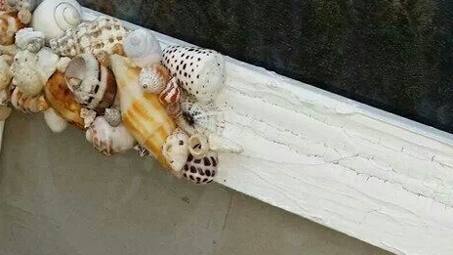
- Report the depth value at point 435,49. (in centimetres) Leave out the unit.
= 62.9
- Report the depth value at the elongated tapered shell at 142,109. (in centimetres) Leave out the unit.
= 66.4
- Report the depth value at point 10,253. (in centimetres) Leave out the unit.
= 75.5
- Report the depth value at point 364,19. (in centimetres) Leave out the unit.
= 63.8
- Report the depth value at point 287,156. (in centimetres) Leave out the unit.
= 65.1
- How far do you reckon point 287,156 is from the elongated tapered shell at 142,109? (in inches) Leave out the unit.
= 2.5
